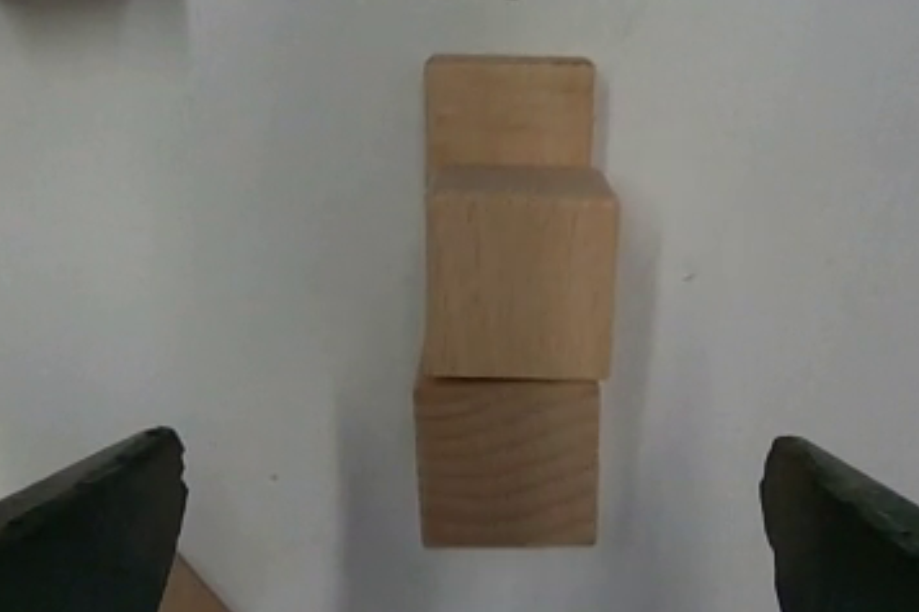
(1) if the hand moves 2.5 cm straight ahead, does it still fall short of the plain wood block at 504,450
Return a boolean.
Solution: False
